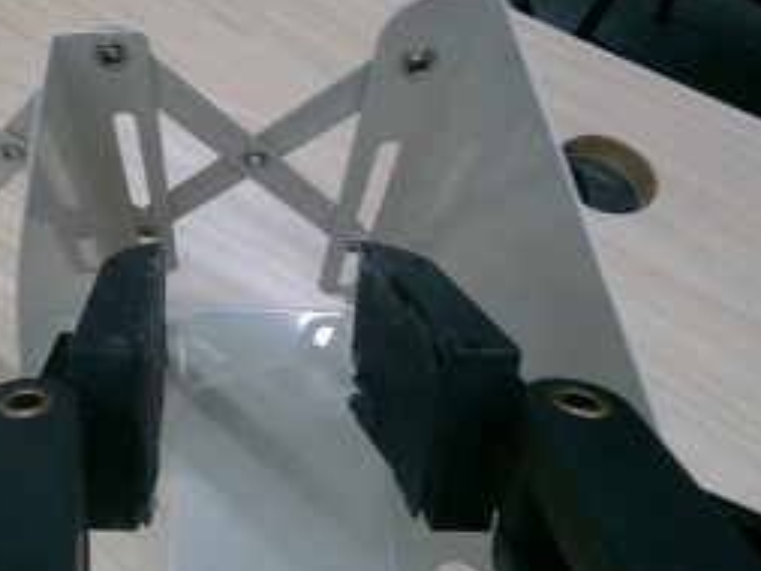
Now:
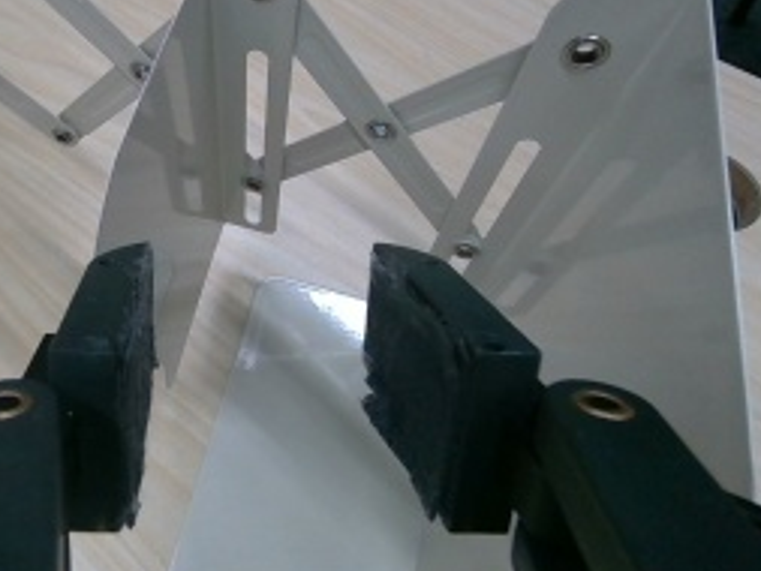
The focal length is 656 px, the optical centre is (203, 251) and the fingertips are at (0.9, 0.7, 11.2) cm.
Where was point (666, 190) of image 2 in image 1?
[510, 156]
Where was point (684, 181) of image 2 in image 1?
[522, 146]
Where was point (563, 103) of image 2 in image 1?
[410, 105]
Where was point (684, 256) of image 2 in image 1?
[535, 207]
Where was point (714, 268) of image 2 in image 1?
[561, 211]
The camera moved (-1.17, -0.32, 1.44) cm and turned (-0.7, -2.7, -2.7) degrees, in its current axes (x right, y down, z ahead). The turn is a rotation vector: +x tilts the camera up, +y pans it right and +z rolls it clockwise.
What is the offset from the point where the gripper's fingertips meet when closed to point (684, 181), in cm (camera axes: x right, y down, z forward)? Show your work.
Same point in image 1: (522, 146)
Lens distortion: small
With the camera's turn undone = (522, 146) rotated by (0.7, 2.7, 2.7) degrees = (567, 151)
Shift in x = 567 - 684 = -117 px
Pixels from centre = 567 - 203 = 364 px
Depth = (focal length · move right - pixels from centre · move ahead) / shift = (656 · (-1.17) - 364 · 1.44) / (-117) = (-767.52 - 524.16) / (-117) = -1291.68 / (-117) = 11.0 cm
Right of the camera = (x - centre x) · depth / focal length = (684 - 203) · 11.0 / 656 = 8.1 cm
Down from the camera = (y - centre y) · depth / focal length = (181 - 251) · 11.0 / 656 = -1.2 cm
Offset = (right, down, depth) - fingertips = (8.1, -1.2, 11.0) - (0.9, 0.7, 11.2) = (7.2, -1.9, -0.2) cm
Between the fingers? no
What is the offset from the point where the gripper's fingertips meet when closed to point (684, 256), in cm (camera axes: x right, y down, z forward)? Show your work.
Same point in image 1: (535, 207)
Lens distortion: small
With the camera's turn undone = (535, 207) rotated by (0.7, 2.7, 2.7) degrees = (577, 215)
Shift in x = 577 - 684 = -107 px
Pixels from centre = 577 - 203 = 374 px
Depth = (focal length · move right - pixels from centre · move ahead) / shift = (656 · (-1.17) - 374 · 1.44) / (-107) = (-767.52 - 538.56) / (-107) = -1306.08 / (-107) = 12.2 cm
Right of the camera = (x - centre x) · depth / focal length = (684 - 203) · 12.2 / 656 = 8.9 cm
Down from the camera = (y - centre y) · depth / focal length = (256 - 251) · 12.2 / 656 = 0.1 cm
Offset = (right, down, depth) - fingertips = (8.9, 0.1, 12.2) - (0.9, 0.7, 11.2) = (8.0, -0.6, 1.0) cm
Between the fingers? no
